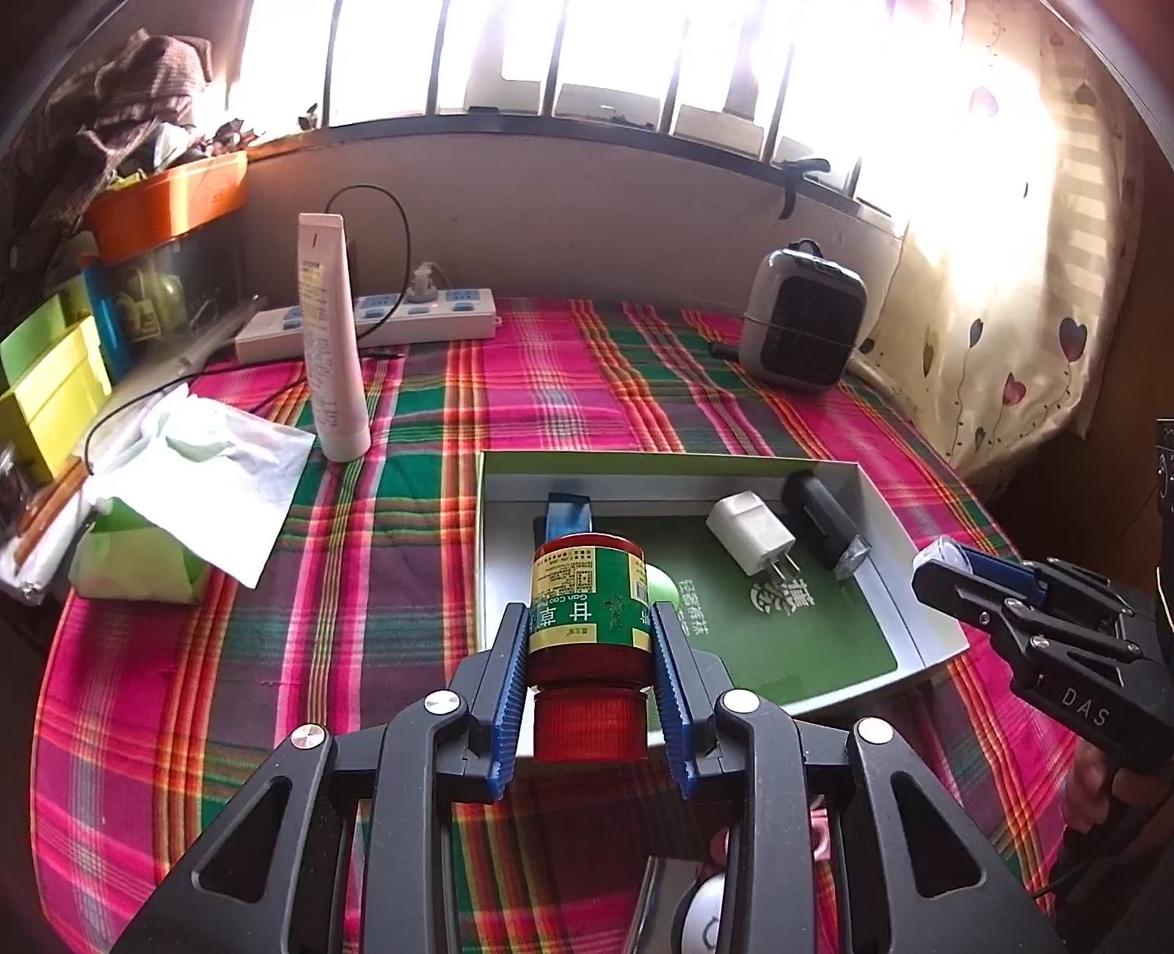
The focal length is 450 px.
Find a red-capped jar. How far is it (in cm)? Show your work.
Position in the image: (588, 664)
Edges: (528, 647), (650, 647)
Apparent span = 650 - 528 = 122 px
True span ≈ 2.8 cm
Distance = focal length * true span / apparent span = 450 * 2.8 / 122 = 10.3 cm
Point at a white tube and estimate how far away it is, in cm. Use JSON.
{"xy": [323, 279], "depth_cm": 17.3}
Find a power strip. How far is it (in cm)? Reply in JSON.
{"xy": [462, 312], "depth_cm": 36.9}
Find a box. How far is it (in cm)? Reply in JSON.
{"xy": [862, 637], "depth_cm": 20.7}
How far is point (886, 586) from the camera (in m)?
0.235
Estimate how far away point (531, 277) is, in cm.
50.7
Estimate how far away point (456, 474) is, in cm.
25.4
